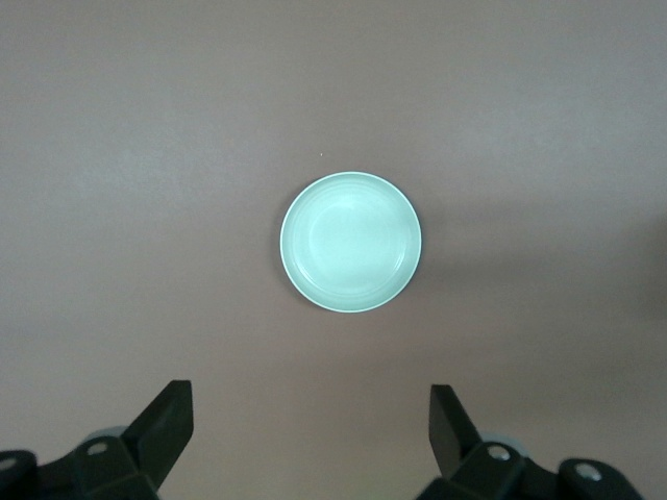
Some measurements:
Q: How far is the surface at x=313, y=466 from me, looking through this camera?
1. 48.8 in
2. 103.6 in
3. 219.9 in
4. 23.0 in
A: 4. 23.0 in
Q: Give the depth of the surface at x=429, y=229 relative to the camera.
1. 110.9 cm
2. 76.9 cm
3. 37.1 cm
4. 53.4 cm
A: 4. 53.4 cm
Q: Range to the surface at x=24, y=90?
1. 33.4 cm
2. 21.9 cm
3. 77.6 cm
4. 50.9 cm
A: 4. 50.9 cm
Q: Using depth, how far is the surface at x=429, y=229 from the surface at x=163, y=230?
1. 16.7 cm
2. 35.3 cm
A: 2. 35.3 cm
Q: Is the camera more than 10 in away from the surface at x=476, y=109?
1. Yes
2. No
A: 1. Yes
